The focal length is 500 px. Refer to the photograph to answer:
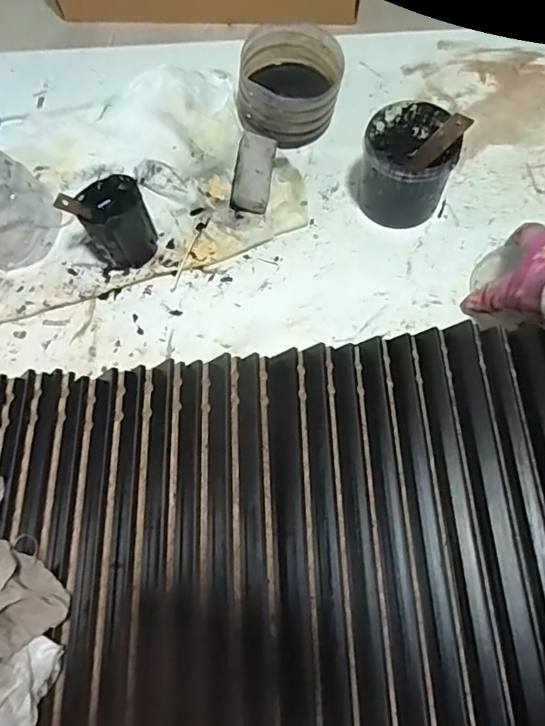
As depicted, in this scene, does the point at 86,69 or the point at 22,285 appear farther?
the point at 86,69

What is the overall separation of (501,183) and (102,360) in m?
0.422

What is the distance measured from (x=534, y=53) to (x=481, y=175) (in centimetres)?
19.8

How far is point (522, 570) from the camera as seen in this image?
321mm

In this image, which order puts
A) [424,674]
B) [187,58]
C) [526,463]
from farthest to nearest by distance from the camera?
[187,58] → [526,463] → [424,674]

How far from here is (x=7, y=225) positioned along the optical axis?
0.494 metres

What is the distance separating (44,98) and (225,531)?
0.528 m

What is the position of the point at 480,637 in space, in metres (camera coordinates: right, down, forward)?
(0.127, 0.167, 0.306)

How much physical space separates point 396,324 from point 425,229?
0.354ft

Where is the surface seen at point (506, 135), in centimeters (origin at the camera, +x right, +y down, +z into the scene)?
(24.5, -23.9, 52.7)

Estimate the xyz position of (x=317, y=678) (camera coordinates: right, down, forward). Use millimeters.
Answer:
(27, 189, 302)

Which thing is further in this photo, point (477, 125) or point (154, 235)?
point (477, 125)

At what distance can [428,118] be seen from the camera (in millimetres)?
454

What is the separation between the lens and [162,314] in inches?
17.89

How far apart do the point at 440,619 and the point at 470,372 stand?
0.172 metres

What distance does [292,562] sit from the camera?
1.083ft

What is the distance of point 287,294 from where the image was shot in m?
0.459

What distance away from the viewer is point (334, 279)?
1.516 ft

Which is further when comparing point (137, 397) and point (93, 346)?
point (93, 346)

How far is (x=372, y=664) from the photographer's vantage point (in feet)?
0.993

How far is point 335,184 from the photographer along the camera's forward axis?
508mm

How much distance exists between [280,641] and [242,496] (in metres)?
0.092

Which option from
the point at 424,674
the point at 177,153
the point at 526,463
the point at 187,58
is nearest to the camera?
the point at 424,674
